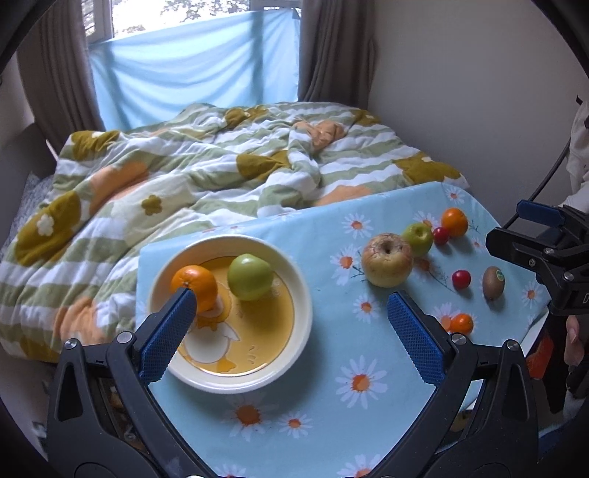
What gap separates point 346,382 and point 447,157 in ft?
3.448

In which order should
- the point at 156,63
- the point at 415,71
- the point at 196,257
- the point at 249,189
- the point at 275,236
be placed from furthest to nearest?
the point at 156,63 → the point at 415,71 → the point at 249,189 → the point at 275,236 → the point at 196,257

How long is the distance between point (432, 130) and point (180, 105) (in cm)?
143.5

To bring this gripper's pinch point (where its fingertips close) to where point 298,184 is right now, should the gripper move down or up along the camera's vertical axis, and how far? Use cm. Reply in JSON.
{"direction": "up", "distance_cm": 14.2}

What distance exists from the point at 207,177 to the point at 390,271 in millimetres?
604

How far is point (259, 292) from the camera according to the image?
244mm

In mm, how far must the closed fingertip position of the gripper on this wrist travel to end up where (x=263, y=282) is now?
122

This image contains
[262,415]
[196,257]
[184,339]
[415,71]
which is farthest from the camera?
[415,71]

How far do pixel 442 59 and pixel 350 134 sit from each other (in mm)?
613

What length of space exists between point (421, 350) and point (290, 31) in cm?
157.9

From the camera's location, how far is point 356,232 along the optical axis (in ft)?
1.165

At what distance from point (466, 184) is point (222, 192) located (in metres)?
0.813

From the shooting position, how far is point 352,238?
13.72 inches

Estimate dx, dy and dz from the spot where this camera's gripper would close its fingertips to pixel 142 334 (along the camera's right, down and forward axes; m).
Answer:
(-0.058, 0.007, -0.065)

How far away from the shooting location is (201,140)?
0.868m

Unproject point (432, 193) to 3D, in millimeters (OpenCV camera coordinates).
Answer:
(311, -69, 434)

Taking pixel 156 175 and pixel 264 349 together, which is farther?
pixel 156 175

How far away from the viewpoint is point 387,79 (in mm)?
1040

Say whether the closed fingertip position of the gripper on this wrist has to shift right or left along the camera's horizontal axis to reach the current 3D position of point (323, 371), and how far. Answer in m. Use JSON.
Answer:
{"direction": "right", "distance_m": 0.035}

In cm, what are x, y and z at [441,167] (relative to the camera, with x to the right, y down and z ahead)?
(50.1, -19.3, 63.1)

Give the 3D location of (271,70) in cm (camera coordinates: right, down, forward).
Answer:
(-13.9, -99.6, 121.3)

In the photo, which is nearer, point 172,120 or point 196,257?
point 196,257

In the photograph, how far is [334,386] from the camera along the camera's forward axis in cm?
20.7

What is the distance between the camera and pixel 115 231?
1.659ft

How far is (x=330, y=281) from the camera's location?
0.979 ft

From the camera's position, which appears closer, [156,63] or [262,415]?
[262,415]

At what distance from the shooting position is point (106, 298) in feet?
1.351
